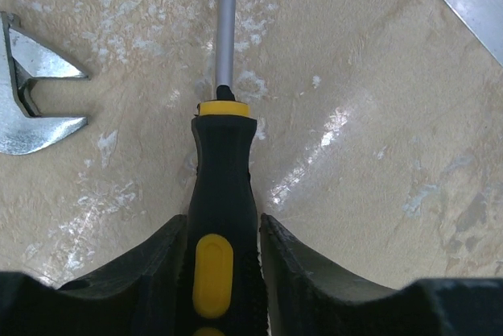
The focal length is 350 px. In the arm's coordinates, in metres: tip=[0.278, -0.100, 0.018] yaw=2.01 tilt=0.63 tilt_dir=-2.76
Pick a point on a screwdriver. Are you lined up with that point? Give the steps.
Screwdriver: pixel (221, 313)
Going straight down, the gripper lands at: (222, 224)
Gap right in the image ≈ -0.001 m
Gap up in the image ≈ -0.015 m
Image right, in the arm's axes = (cos(yaw), sin(yaw)) = (cos(2.01), sin(2.01)) = (-0.425, 0.905)
Image up, in the arm's axes = (-sin(yaw), cos(yaw)) = (-0.905, -0.425)
Move = gap right * image right + gap up * image up = -0.001 * (-0.425, 0.905) + (-0.015) * (-0.905, -0.425) = (0.014, 0.005) m
Target = tip + move = (0.278, -0.100) + (0.014, 0.005) = (0.292, -0.095) m
Distance to move = sqrt(0.014^2 + 0.005^2) = 0.015 m
Lined up (within 0.02 m)? 0.015 < 0.02, so yes
